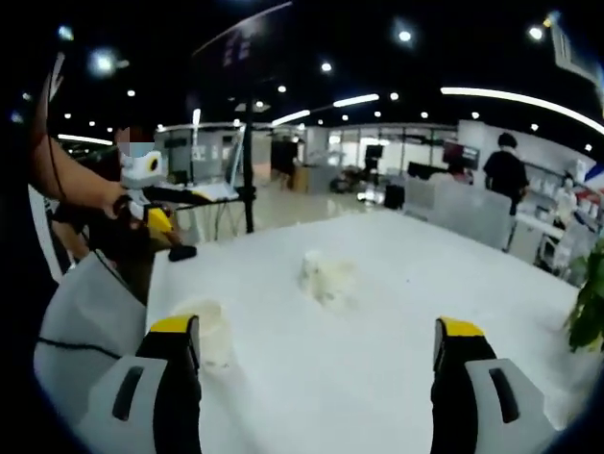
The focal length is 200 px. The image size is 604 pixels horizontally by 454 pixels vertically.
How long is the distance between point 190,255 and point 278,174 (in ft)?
18.084

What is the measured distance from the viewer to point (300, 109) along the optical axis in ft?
17.165

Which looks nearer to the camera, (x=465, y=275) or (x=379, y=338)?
(x=379, y=338)

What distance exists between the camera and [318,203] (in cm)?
465.3

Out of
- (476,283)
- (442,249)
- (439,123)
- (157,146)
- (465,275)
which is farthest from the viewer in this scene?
(157,146)

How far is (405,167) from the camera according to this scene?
5.018m

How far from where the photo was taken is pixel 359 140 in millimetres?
5355

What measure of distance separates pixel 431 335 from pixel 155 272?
0.679 meters

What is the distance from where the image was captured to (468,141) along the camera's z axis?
3258mm

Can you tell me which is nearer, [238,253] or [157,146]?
[238,253]

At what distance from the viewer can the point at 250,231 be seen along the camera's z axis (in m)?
0.884

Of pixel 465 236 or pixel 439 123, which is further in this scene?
pixel 439 123

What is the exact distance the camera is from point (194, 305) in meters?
0.230

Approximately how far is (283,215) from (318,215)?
2.122 feet

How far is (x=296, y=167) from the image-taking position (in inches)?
215.21

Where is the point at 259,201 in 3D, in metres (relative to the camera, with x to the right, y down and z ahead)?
(-1.010, -0.607, 4.768)

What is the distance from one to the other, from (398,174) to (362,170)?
3.311 ft

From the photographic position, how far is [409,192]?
1.982m

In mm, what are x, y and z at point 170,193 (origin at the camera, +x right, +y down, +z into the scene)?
(-267, -67, 345)

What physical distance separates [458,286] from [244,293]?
549 millimetres

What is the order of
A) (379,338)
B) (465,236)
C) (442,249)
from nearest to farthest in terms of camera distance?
1. (379,338)
2. (442,249)
3. (465,236)

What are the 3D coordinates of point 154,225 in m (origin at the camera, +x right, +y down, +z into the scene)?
(-0.215, -0.003, 0.238)

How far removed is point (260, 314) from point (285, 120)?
6.258m
